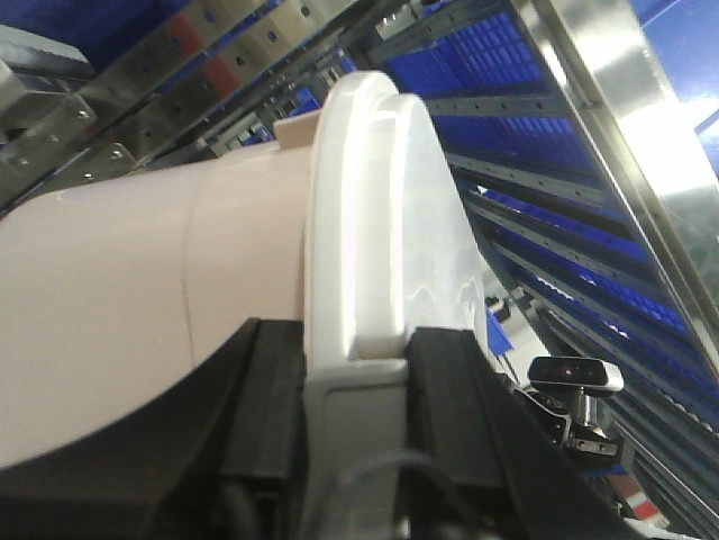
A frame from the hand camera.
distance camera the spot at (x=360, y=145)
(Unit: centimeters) 12
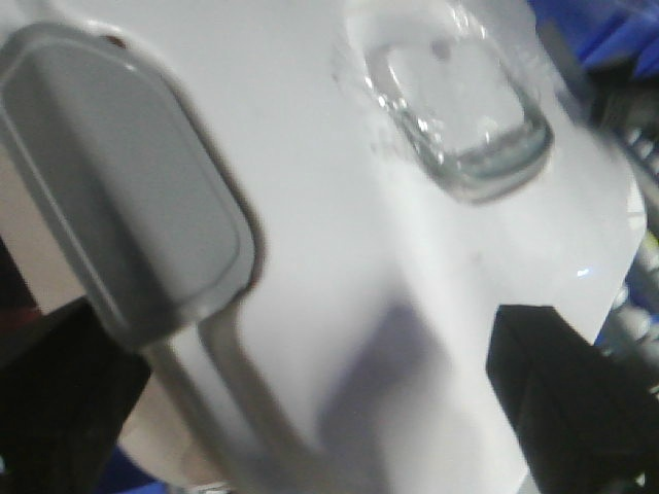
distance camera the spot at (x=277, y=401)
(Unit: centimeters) 10
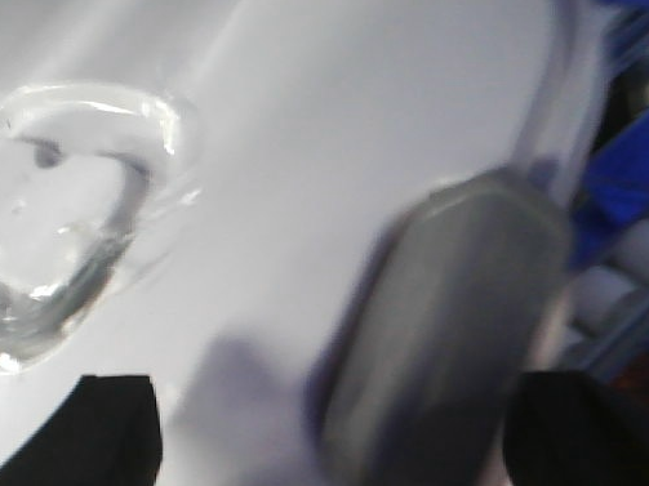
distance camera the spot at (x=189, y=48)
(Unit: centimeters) 17
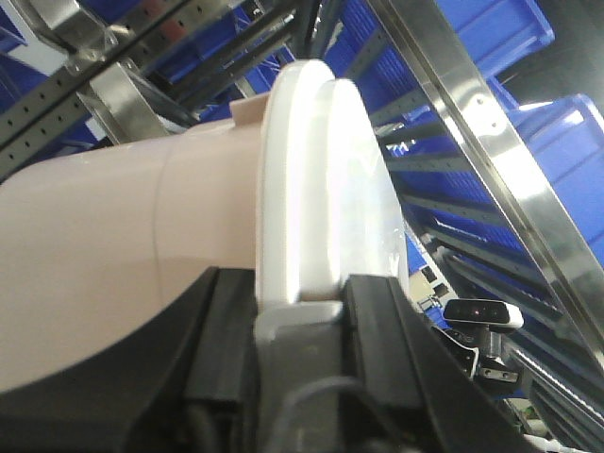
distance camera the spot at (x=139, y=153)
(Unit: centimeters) 16
